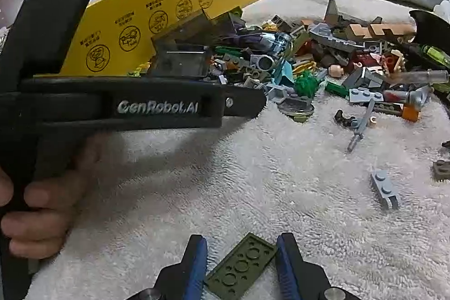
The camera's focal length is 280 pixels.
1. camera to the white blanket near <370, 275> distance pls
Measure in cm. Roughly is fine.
~10 centimetres
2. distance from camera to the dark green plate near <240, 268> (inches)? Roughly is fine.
~4 inches
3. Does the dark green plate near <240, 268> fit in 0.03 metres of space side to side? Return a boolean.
true
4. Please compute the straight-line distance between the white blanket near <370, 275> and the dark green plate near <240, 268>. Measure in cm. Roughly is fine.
~5 centimetres
